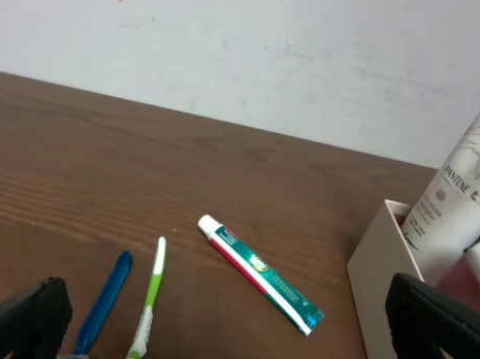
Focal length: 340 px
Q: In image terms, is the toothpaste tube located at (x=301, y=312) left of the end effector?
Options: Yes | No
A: No
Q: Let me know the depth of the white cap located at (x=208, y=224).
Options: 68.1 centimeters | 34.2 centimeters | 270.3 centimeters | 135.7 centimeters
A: 34.2 centimeters
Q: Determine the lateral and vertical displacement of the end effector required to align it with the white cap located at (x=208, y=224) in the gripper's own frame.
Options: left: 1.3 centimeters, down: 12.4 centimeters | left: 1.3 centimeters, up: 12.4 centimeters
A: left: 1.3 centimeters, down: 12.4 centimeters
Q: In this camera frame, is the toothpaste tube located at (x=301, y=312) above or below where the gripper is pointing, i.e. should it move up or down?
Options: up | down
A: down
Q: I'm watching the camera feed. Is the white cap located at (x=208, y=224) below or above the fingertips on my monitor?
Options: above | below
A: above
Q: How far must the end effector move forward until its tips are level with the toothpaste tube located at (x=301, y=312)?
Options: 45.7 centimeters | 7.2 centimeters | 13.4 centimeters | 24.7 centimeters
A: 13.4 centimeters
